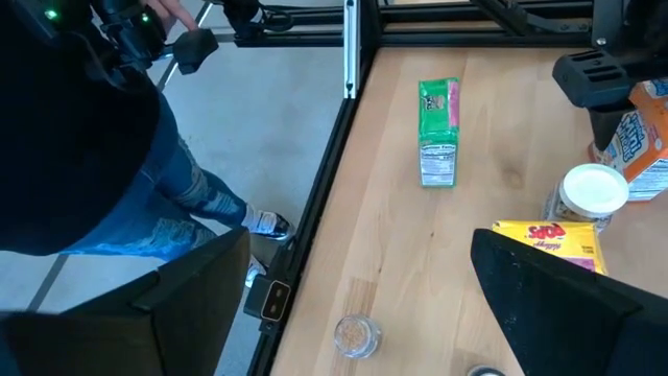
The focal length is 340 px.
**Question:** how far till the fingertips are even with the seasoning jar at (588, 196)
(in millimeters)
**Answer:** 159 mm

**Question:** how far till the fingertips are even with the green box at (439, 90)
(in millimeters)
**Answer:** 258 mm

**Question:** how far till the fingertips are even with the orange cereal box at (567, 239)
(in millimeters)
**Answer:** 125 mm

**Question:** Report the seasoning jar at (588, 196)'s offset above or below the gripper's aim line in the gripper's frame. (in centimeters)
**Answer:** down by 4.9 cm

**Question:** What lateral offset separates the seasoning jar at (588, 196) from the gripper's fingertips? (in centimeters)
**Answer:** right by 19.9 cm

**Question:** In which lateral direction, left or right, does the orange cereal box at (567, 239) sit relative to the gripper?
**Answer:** right

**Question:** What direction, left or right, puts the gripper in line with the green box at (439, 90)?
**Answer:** right

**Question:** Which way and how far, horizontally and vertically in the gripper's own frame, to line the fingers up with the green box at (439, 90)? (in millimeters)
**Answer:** right by 98 mm, up by 26 mm

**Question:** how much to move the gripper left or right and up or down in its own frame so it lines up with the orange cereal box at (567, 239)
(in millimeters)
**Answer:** right by 165 mm, down by 70 mm

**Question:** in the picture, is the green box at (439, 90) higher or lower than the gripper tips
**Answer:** higher

